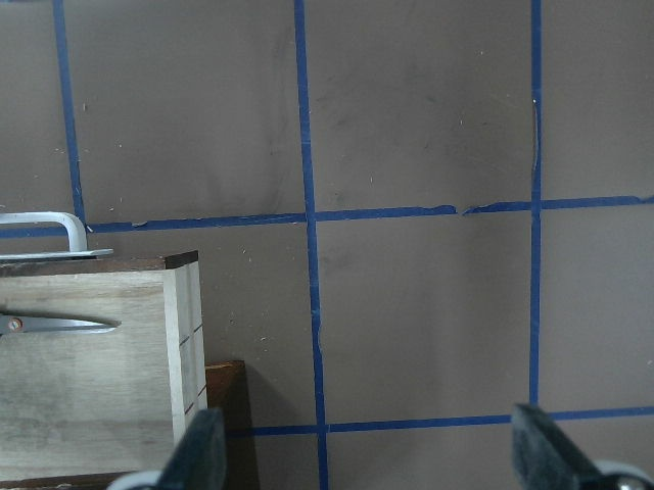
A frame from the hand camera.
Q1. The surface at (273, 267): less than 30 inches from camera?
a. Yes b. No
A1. a

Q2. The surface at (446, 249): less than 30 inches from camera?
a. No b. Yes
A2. b

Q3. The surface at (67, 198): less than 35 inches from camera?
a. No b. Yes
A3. b

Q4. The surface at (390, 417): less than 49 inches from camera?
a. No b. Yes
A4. b

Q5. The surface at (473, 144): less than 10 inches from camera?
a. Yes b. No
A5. b

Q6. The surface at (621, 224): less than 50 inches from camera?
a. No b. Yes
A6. b

